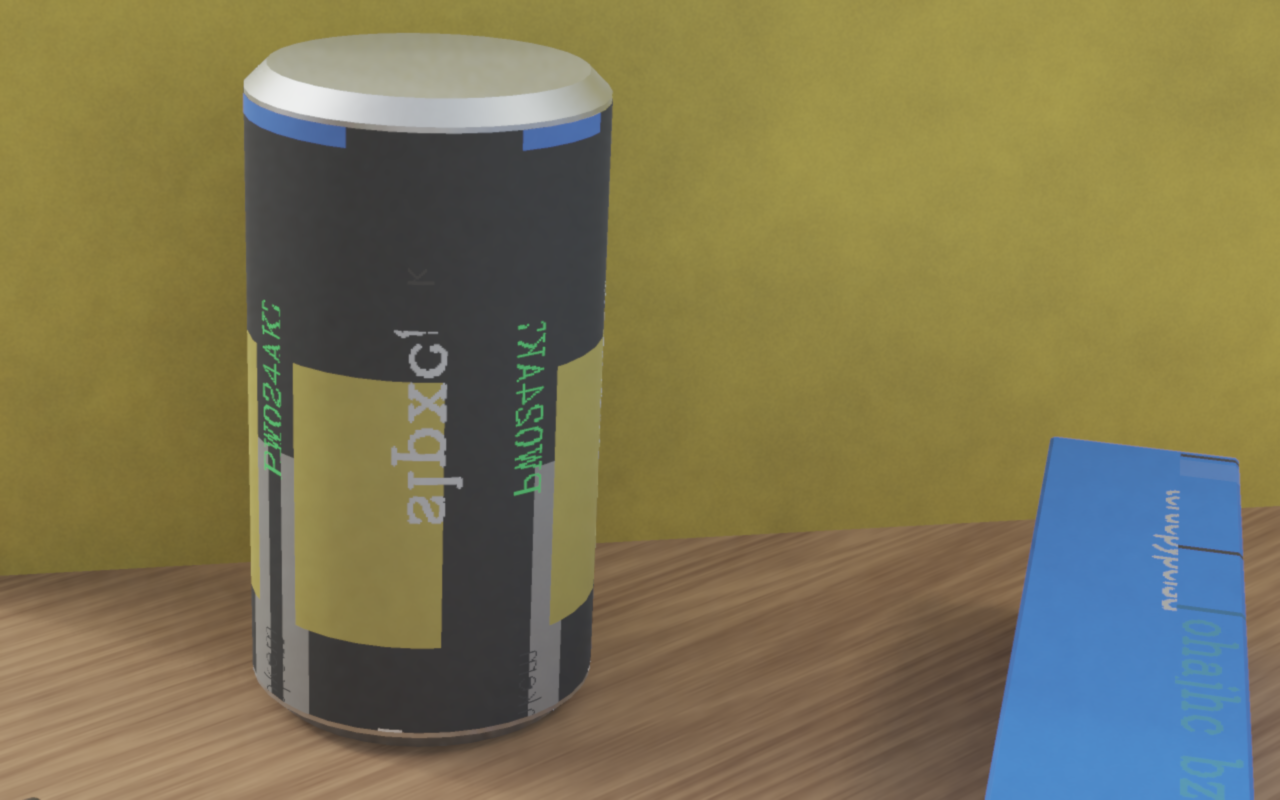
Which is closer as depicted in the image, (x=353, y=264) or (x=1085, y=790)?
(x=1085, y=790)

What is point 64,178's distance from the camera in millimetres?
456

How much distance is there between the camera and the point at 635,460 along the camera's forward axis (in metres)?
0.51

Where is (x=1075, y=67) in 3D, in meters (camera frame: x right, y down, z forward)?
(0.096, -0.074, 0.499)

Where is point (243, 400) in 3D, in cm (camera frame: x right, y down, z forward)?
(-8.4, 0.0, 48.0)

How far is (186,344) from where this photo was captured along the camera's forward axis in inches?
18.63

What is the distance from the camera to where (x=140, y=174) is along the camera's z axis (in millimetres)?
459

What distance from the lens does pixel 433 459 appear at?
0.40 meters

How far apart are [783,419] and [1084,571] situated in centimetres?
11.9

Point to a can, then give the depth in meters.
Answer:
[424, 379], 0.390 meters

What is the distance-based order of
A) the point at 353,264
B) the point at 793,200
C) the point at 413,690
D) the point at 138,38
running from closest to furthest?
1. the point at 353,264
2. the point at 413,690
3. the point at 138,38
4. the point at 793,200

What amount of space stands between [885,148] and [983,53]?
0.03 meters

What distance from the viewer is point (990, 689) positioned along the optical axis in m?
0.45

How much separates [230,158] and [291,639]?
0.11 meters

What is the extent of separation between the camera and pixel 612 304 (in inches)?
19.39

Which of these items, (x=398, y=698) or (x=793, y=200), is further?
(x=793, y=200)

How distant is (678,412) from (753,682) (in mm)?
79

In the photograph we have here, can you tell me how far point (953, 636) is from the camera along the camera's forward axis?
18.62 inches
